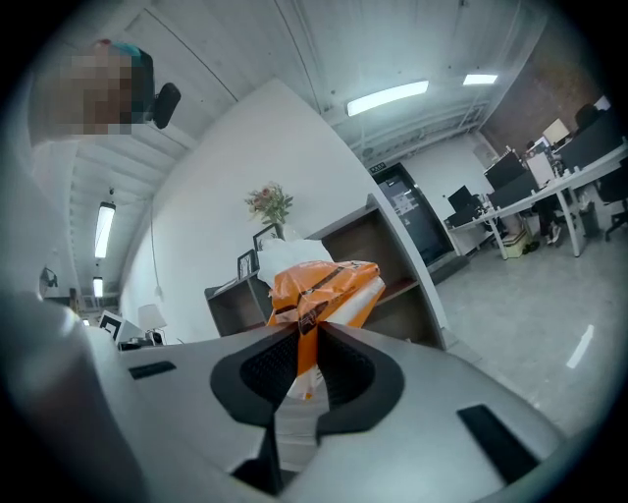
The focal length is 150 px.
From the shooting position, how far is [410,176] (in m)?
3.07

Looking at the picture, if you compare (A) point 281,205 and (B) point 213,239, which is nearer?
(A) point 281,205

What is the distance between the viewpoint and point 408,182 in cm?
312.1

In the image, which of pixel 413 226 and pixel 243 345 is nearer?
pixel 243 345

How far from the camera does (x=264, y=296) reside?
0.60 m

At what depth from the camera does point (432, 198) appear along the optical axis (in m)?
2.90

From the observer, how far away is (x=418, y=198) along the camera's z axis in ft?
10.00

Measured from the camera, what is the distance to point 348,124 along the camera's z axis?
1.75 metres

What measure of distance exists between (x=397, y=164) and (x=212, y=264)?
4.25 m

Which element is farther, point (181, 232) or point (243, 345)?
point (181, 232)

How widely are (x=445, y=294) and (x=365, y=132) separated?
10.289ft

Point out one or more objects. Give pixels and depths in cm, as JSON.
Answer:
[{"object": "pack", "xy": [319, 290], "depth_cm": 11.2}, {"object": "shelf", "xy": [388, 251], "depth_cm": 57.2}]

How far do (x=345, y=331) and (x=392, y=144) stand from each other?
379.2 cm

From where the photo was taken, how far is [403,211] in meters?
3.15

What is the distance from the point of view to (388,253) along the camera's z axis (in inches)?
22.51

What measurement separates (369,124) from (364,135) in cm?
20.5

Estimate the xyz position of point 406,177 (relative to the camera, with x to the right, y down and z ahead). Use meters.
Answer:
(2.279, -1.775, 3.137)

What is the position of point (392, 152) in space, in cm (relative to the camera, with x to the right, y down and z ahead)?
(180.9, -222.6, 285.9)
